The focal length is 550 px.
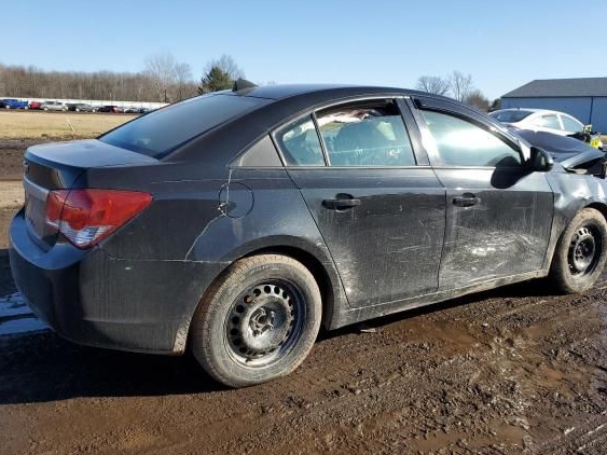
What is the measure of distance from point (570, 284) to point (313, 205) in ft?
9.58

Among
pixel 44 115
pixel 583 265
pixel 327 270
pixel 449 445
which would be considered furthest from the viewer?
pixel 44 115

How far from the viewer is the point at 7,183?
32.9 ft

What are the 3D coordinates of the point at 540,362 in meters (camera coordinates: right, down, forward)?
(1.57, 0.90, 3.65)

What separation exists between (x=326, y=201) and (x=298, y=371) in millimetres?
1091

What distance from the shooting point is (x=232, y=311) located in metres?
3.08

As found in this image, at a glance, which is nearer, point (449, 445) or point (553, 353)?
point (449, 445)

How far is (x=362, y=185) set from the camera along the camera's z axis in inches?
135

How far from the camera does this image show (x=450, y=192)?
149 inches

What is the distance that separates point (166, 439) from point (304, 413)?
0.73 metres

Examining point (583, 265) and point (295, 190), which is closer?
point (295, 190)

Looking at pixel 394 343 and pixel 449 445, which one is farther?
pixel 394 343

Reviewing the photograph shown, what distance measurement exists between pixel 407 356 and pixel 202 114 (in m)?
2.09

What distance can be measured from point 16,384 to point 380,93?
2.86 metres

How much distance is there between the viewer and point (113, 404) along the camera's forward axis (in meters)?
3.03

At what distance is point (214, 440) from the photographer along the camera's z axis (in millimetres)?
2743

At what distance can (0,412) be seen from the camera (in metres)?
2.92

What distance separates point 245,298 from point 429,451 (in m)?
1.25

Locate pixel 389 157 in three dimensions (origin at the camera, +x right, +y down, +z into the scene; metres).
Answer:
(0.57, -0.46, 3.64)

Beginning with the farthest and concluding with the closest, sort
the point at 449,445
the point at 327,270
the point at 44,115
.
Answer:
the point at 44,115 > the point at 327,270 > the point at 449,445

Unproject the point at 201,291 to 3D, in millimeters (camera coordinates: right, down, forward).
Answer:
(-535, 335, 2909)

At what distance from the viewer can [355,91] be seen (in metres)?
3.67

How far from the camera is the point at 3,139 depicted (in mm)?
22397
